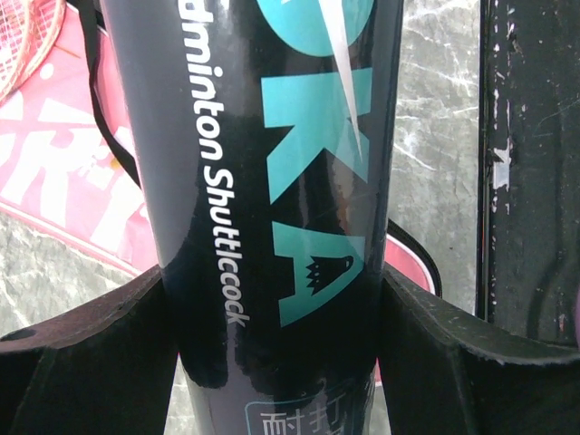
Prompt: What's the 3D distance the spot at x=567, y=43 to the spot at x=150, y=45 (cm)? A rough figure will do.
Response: 32 centimeters

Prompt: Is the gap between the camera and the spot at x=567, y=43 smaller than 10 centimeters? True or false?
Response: false

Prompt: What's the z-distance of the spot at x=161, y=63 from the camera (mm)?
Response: 74 millimeters

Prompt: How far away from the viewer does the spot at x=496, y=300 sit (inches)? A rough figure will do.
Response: 10 inches

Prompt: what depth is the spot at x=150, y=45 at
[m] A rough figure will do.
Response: 0.07 meters

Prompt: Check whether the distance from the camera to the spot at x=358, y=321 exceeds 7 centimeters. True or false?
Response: true

